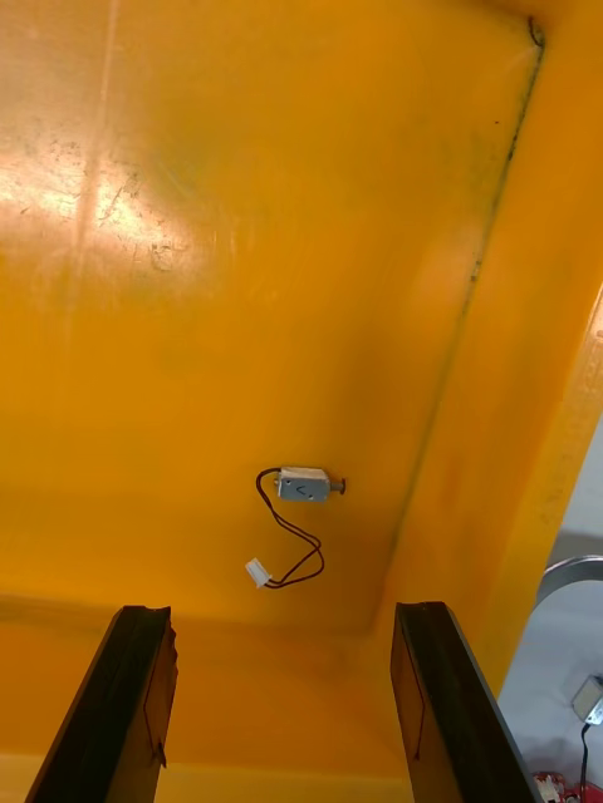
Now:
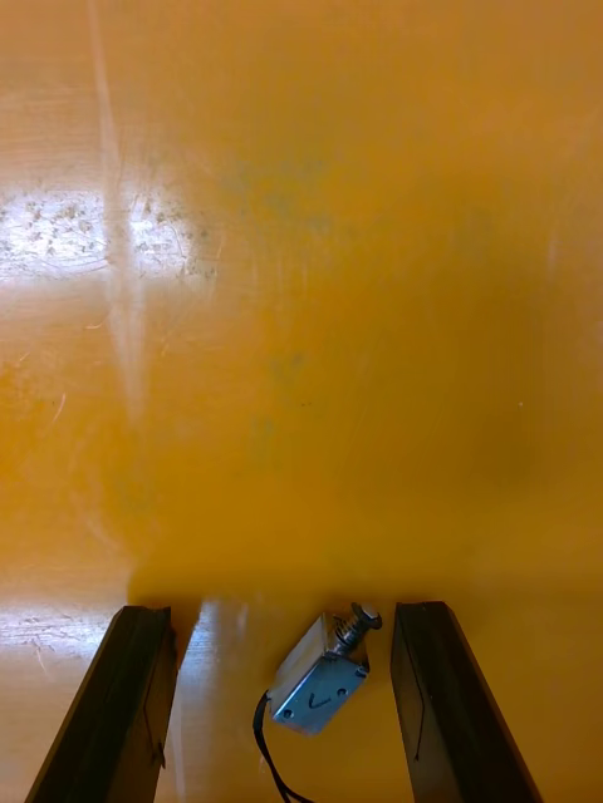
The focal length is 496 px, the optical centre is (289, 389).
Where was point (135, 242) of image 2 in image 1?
[100, 168]
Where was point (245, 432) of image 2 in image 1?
[131, 275]
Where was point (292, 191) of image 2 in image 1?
[180, 167]
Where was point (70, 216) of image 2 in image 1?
[72, 146]
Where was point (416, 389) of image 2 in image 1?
[218, 277]
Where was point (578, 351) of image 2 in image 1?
[296, 280]
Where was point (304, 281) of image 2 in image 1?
[176, 210]
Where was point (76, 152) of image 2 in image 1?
[82, 118]
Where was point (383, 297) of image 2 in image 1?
[211, 229]
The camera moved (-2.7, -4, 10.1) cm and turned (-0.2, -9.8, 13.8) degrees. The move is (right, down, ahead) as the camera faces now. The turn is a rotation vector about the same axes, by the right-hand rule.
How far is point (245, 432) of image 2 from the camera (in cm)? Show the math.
Match in image 1: (131, 275)
Lens distortion: small
Without the rotation = (131, 275) rotated by (0.2, 9.8, -13.8) degrees = (198, 307)
Disparity in y = 307 - 432 = -125 px
Pixels from centre = 307 - 389 = -82 px
Depth = (focal length × move down - pixels from centre × move ahead) / disparity = (496 × (-4) - (-82) × 10.1) / (-125) = (-1984 - (-828.2)) / (-125) = -1155.8 / (-125) = 9.2 cm
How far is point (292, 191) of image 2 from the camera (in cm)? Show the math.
Match in image 1: (180, 167)
Lens distortion: small
Without the rotation = (180, 167) rotated by (0.2, 9.8, -13.8) degrees = (218, 193)
Disparity in x = 218 - 292 = -74 px
Pixels from centre = 218 - 289 = -71 px
Depth = (focal length × move right - pixels from centre × move ahead) / disparity = (496 × (-2.7) - (-71) × 10.1) / (-74) = (-1339.2 - (-717.1)) / (-74) = -622.1 / (-74) = 8.4 cm
